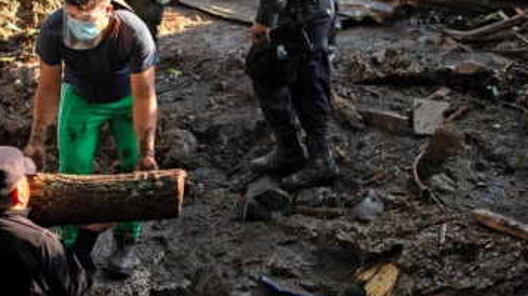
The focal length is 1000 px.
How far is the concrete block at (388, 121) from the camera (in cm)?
670.7
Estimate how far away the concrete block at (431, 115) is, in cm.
664.5
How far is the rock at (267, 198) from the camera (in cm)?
600.8
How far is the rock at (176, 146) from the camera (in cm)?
668.8
